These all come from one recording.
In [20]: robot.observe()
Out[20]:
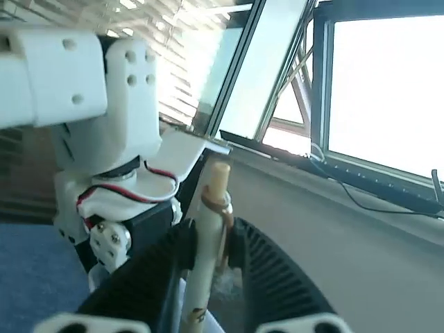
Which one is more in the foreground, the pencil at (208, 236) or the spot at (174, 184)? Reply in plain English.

It looks like the pencil at (208, 236) is nearer.

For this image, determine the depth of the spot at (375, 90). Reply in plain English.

Around 79.2 centimetres.

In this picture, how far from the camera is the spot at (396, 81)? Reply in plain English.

Around 75.1 centimetres.

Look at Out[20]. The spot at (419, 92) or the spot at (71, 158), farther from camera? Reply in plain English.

The spot at (419, 92) is the more distant one.

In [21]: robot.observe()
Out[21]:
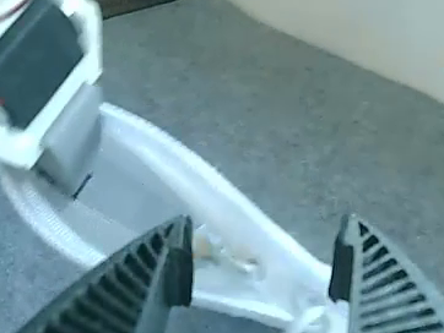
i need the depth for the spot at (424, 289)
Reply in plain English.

It's about 9.8 centimetres away.

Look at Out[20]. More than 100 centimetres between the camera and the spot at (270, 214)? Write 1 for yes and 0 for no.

0

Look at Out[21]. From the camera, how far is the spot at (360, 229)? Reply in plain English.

Depth: 12.0 centimetres.

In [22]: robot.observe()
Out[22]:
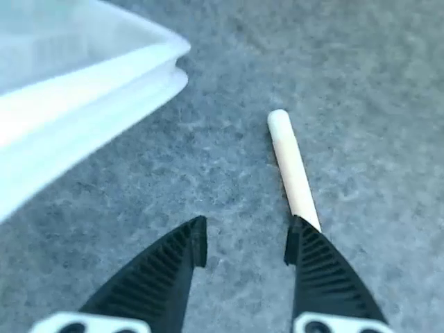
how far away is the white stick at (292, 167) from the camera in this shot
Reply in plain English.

About 16.0 centimetres from the camera.

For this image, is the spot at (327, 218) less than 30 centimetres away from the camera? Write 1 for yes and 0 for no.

1

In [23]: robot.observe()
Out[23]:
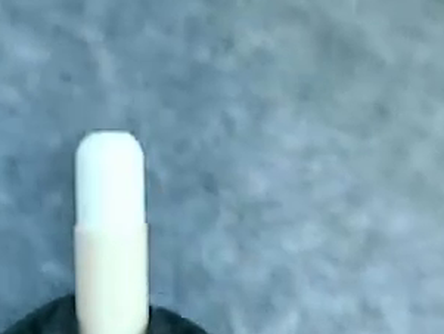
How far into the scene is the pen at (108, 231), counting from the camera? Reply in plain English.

Depth: 11.9 centimetres.

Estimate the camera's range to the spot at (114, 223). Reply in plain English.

Looks like 11.9 centimetres.

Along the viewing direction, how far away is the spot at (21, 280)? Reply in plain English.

About 13.4 centimetres from the camera.

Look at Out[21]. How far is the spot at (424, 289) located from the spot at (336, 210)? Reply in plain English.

31.6 centimetres

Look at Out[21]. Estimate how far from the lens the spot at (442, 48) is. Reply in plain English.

Roughly 49.2 centimetres from the viewpoint.

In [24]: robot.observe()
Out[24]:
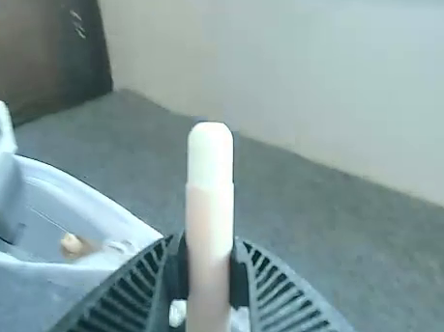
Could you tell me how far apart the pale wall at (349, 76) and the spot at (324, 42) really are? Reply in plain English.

It comes to 4.8 centimetres.

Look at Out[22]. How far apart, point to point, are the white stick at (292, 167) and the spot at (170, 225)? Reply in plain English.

My estimate is 7.1 centimetres.

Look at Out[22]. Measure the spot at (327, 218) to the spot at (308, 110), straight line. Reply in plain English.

5.9 centimetres

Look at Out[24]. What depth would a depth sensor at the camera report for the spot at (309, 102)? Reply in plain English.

Somewhere near 53.3 centimetres.

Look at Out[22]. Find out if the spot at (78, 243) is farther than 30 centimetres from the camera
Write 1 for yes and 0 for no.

0

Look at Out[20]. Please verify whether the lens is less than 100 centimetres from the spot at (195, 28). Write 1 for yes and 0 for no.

1

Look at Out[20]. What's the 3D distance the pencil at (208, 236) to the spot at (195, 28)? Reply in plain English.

roughly 65.4 centimetres

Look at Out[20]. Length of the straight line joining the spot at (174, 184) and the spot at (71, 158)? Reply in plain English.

It comes to 5.6 centimetres.

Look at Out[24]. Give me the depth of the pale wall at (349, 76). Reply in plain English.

Roughly 47.9 centimetres.

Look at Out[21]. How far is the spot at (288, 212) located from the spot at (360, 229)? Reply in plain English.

Just about 29.1 centimetres.

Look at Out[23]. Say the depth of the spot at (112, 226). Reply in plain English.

11.9 centimetres, roughly.

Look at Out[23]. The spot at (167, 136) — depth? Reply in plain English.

Maybe 13.6 centimetres.

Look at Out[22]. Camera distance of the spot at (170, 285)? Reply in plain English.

I'd estimate 9.1 centimetres.

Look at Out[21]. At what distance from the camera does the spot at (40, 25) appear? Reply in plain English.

That's 13.8 centimetres.

